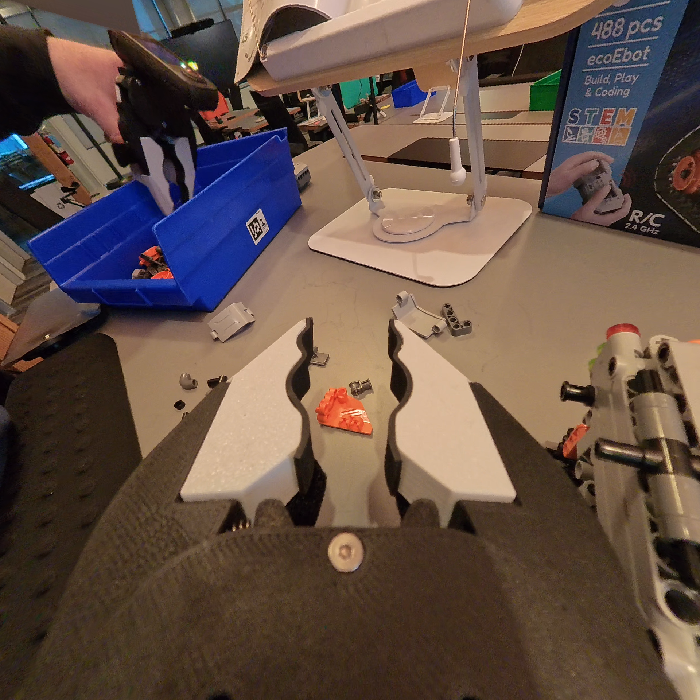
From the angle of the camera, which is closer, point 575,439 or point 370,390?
point 575,439

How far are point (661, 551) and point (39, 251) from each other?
527 mm

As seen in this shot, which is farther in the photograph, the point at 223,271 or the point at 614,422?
the point at 223,271

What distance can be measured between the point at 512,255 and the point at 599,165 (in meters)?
0.091

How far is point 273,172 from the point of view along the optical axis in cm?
40.3

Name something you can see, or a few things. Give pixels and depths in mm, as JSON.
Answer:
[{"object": "small dark connector", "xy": [360, 386], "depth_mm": 210}, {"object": "printed box", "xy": [621, 121], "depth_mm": 217}, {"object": "partly built grey model", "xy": [643, 455], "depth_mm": 62}, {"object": "grey table", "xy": [530, 303], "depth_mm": 231}, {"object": "dark angled beam", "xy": [456, 324], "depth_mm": 226}, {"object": "blue bin", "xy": [227, 242], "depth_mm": 339}]

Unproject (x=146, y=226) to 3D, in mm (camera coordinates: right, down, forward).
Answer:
(-306, -185, 441)

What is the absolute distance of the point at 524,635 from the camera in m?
0.041

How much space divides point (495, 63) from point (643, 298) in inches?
121.06

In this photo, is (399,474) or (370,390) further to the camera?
(370,390)

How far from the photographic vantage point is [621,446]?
6.4cm

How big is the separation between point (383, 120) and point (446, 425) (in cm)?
257.6

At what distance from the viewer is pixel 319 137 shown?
2440 mm

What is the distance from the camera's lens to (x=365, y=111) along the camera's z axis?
2.209 metres

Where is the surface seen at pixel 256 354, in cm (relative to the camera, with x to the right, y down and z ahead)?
(-8.6, 0.4, 27.0)

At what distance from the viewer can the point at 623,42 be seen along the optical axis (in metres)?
0.195

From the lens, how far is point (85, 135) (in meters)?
4.373

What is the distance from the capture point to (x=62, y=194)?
3457mm
